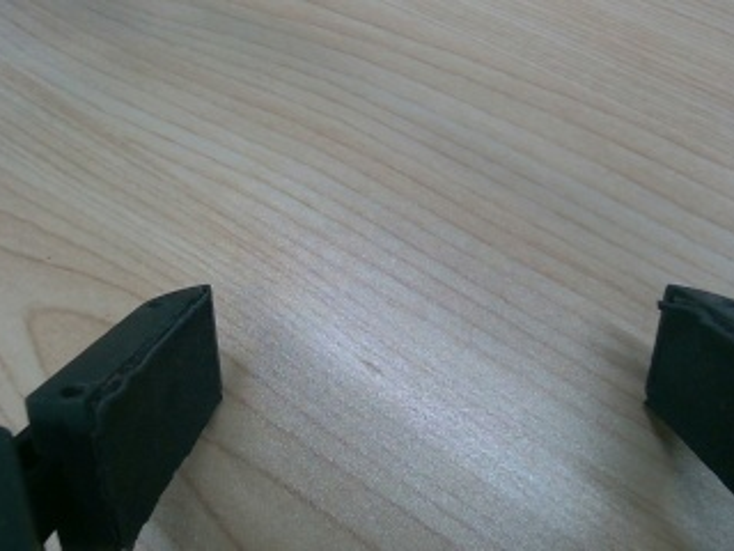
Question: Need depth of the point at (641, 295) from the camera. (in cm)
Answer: I'd say 10.6 centimetres.

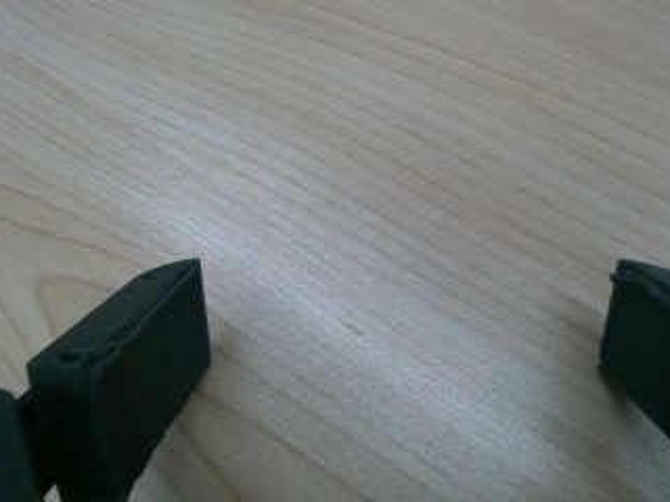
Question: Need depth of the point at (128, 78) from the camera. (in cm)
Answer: I'd say 14.3 centimetres.

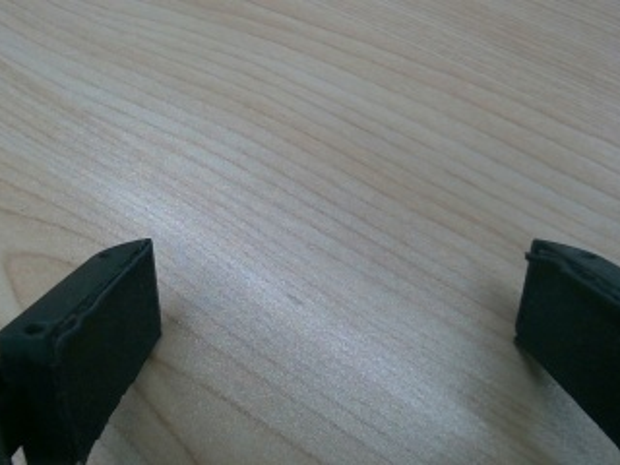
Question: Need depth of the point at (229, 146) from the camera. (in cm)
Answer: I'd say 12.5 centimetres.

